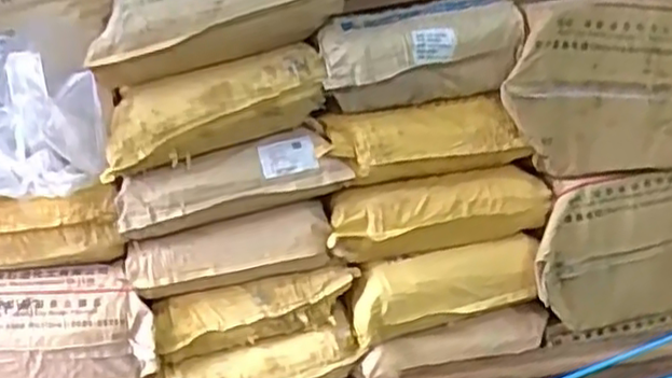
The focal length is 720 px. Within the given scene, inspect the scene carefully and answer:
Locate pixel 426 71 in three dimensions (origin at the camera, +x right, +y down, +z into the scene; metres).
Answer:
(0.159, -0.206, 1.273)

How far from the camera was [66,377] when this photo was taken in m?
1.318

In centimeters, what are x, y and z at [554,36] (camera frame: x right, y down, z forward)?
(36.6, -25.6, 122.5)

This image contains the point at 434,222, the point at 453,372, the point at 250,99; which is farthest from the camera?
the point at 434,222

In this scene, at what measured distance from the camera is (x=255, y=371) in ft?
4.522

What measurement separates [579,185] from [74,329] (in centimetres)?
96.7

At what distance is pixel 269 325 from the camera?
1375 millimetres

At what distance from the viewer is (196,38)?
1.237 meters

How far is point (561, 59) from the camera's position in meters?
1.258

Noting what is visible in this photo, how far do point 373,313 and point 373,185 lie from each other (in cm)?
24.5

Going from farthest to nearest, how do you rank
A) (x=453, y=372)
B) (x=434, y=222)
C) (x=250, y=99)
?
1. (x=434, y=222)
2. (x=250, y=99)
3. (x=453, y=372)

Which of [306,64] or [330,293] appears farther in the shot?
[330,293]

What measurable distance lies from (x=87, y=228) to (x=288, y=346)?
1.456ft

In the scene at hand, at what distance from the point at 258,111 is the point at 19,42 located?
1.627ft

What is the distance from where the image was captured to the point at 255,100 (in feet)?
4.014

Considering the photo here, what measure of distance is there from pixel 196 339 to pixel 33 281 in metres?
0.320

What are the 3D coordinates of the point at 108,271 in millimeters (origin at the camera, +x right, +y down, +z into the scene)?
(-425, 155, 1315)

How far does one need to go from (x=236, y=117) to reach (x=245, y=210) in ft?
0.597

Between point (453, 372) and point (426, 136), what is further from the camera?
point (426, 136)

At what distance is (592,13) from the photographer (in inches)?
48.57

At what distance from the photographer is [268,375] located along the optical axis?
1.382 metres

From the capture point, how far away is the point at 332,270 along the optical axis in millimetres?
1369

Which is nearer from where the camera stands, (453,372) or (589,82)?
(453,372)
